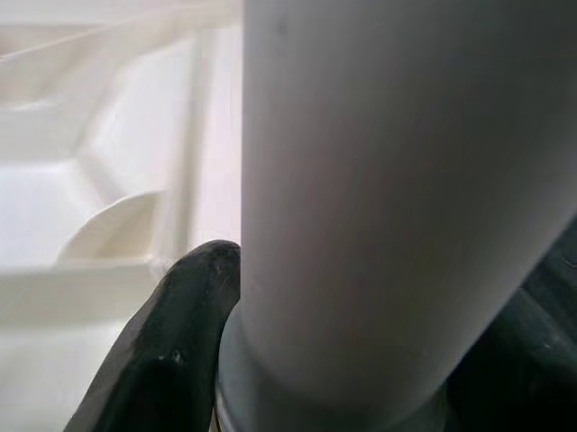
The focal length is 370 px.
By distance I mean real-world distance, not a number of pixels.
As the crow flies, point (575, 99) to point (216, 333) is 2.4 in.
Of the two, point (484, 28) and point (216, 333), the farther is point (216, 333).
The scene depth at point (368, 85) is 1.7 in.
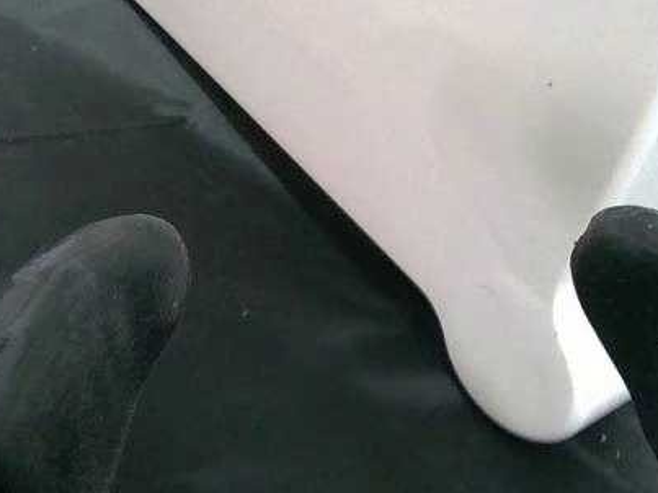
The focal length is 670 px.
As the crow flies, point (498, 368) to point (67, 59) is 9.4 in.
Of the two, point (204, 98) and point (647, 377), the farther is point (204, 98).
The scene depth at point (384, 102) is 7.2 in.
